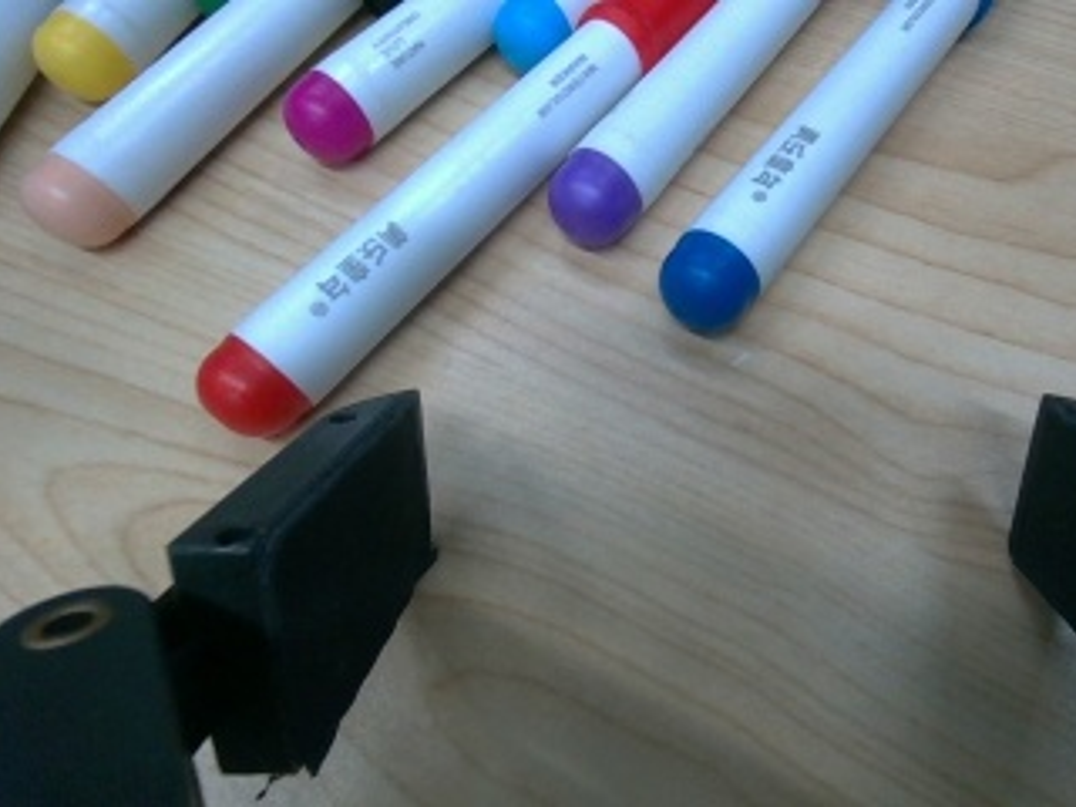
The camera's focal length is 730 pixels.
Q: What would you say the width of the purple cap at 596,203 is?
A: approx. 1.4 cm
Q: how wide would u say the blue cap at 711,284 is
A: approx. 1.5 cm
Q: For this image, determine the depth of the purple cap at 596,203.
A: approx. 11.5 cm
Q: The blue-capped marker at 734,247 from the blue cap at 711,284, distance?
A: approx. 0.6 cm
